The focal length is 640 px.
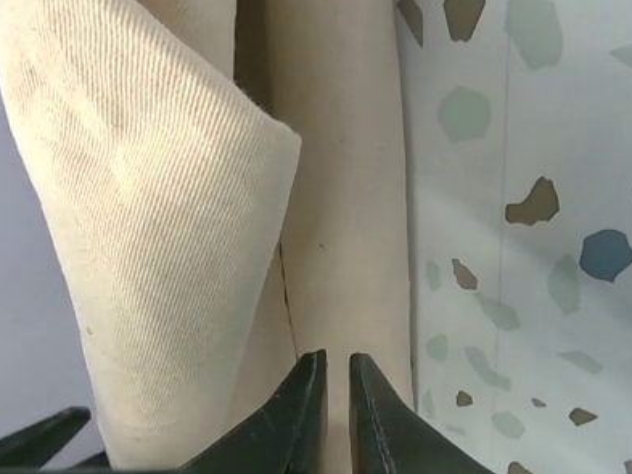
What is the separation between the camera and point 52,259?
736 mm

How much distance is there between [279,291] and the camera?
0.202 m

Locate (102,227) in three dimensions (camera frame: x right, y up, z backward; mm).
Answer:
(-40, 2, -120)

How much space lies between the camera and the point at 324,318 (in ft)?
0.665

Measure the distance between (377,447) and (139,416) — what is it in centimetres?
8.2

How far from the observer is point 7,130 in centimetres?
66.6

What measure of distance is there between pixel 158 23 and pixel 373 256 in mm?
109

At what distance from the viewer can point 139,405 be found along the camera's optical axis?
14.8cm

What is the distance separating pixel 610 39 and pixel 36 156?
0.371 ft

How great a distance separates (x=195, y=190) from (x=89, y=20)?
31 millimetres

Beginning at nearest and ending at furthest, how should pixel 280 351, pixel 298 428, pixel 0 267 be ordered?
pixel 298 428
pixel 280 351
pixel 0 267

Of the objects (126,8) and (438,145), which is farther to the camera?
(438,145)

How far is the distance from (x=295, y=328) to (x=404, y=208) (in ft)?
0.175

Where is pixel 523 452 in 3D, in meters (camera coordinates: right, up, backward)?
(0.067, -0.070, -0.197)

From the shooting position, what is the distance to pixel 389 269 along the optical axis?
19.9cm

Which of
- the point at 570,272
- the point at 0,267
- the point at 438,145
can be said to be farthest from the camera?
the point at 0,267

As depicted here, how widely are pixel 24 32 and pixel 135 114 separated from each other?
2.1 cm

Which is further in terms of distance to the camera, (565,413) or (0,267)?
(0,267)

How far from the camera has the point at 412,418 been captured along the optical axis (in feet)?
0.327

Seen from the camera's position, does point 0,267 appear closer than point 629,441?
No

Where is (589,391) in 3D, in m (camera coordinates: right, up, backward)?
(0.074, -0.042, -0.165)

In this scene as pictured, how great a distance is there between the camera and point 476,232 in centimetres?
17.9

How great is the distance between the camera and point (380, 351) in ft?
0.693
